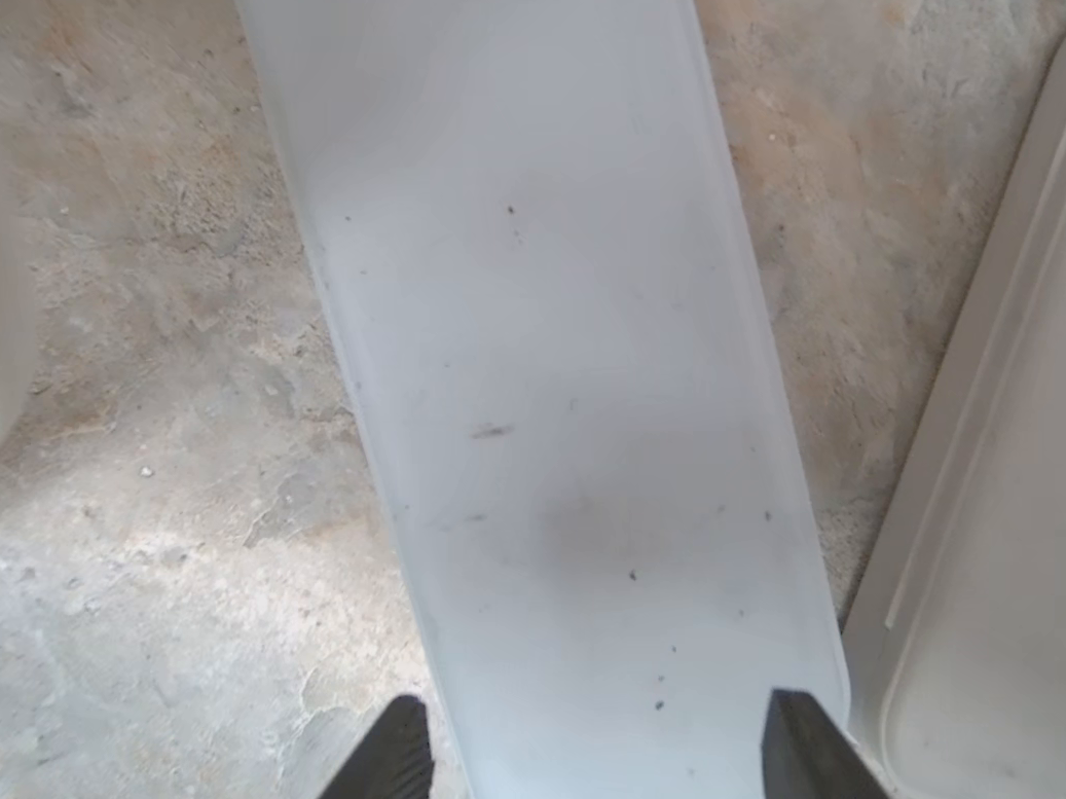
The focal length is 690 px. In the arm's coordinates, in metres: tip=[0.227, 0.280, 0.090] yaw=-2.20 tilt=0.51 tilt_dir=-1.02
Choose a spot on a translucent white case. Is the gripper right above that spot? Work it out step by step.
Translucent white case: pixel (539, 315)
Going straight down, the gripper lands at: (544, 561)
Offset right in the picture ≈ -0.002 m
Offset up in the picture ≈ 0.053 m
Picture right, in the arm's axes = (cos(yaw), sin(yaw)) = (cos(-2.20), sin(-2.20)) = (-0.589, -0.808)
Picture up, in the arm's axes = (-sin(yaw), cos(yaw)) = (0.808, -0.589)
Move = offset right × picture right + offset up × picture up = -0.002 × (-0.589, -0.808) + 0.053 × (0.808, -0.589) = (0.044, -0.030) m
New position = tip + move = (0.227, 0.280) + (0.044, -0.030) = (0.271, 0.250) m
Length of the move = √(0.044² + (-0.030)²) = 0.053 m
Lined up (within 0.02 m)? 0.053 ≥ 0.02, so no
